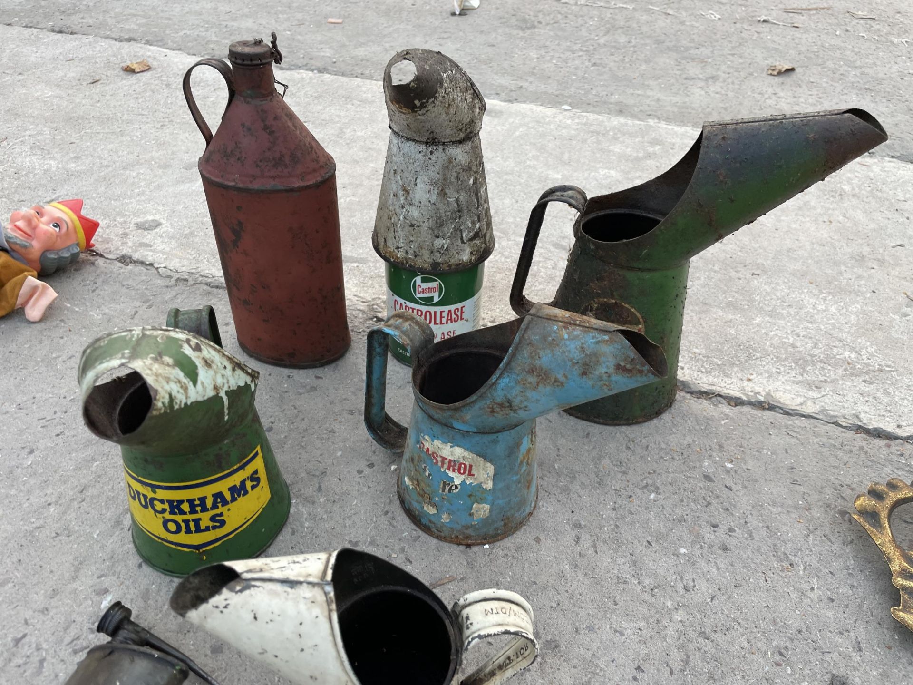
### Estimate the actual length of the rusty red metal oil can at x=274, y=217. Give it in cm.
27.1 cm.

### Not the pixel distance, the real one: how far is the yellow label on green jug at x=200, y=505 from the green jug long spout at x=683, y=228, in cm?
39.8 cm.

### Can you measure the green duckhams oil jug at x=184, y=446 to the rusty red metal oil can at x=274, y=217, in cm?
23.9 cm.

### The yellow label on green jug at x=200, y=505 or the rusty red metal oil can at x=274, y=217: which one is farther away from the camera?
The rusty red metal oil can.

